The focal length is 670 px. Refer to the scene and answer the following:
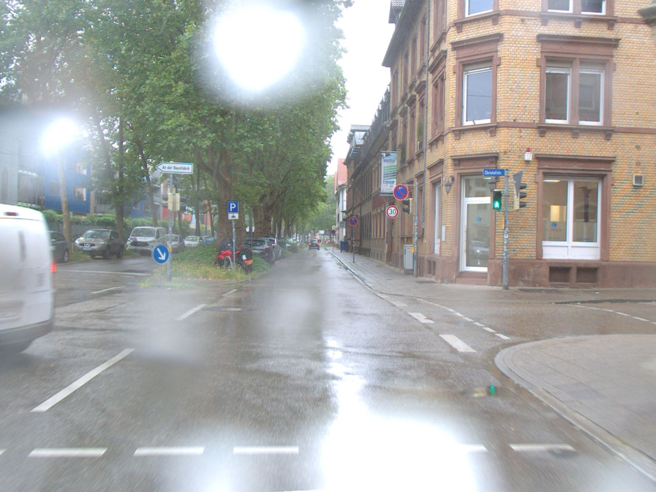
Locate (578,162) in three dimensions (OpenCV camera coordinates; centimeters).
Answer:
(773, -246, 2059)

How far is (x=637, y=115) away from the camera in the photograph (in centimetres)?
2122

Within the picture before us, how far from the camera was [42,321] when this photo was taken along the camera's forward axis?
25.3ft

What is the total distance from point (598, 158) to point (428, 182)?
670cm

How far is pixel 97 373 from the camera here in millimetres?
7288

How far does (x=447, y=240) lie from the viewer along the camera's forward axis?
22.2 metres

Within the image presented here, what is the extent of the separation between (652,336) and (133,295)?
15.7 m

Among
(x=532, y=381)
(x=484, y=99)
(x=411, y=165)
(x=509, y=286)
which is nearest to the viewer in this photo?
(x=532, y=381)

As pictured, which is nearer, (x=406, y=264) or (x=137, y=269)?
(x=137, y=269)

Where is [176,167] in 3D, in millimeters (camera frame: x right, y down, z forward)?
(-5357, -2639, 23798)

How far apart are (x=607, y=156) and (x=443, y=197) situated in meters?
5.35

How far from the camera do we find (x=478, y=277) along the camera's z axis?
21.6 meters

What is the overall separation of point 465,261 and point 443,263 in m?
0.71

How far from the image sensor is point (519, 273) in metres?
20.8

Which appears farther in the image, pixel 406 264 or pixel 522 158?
pixel 406 264

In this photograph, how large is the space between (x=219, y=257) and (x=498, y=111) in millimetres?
13324

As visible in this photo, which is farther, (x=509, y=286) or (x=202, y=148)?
(x=202, y=148)

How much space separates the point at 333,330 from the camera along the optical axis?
35.4ft

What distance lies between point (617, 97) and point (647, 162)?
2184mm

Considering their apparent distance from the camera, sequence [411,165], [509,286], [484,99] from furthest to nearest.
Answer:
[411,165] → [484,99] → [509,286]

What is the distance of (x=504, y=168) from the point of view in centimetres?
2088

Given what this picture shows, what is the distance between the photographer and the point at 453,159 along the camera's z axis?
22.1 metres

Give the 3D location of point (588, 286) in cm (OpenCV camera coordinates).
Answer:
(821, 121, 2102)
